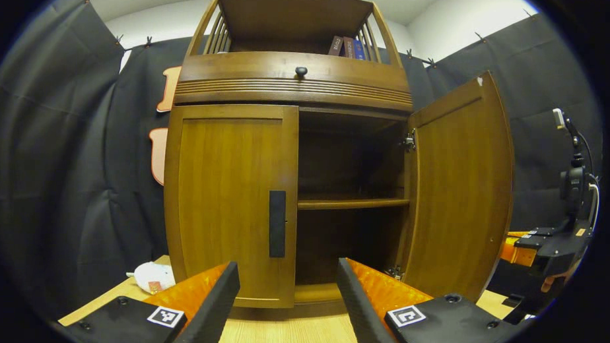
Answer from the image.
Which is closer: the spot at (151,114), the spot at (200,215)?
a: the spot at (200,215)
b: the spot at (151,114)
a
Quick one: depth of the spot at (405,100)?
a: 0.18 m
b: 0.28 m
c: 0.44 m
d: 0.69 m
c
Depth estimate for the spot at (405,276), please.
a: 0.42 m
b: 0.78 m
a
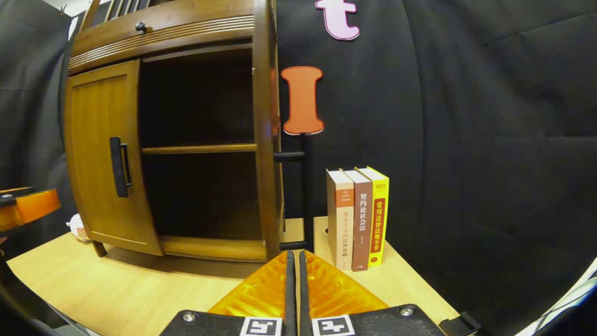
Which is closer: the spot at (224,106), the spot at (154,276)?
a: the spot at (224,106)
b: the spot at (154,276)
b
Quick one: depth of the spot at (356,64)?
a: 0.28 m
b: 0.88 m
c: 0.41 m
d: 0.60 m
b
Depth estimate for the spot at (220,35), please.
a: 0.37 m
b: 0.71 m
a
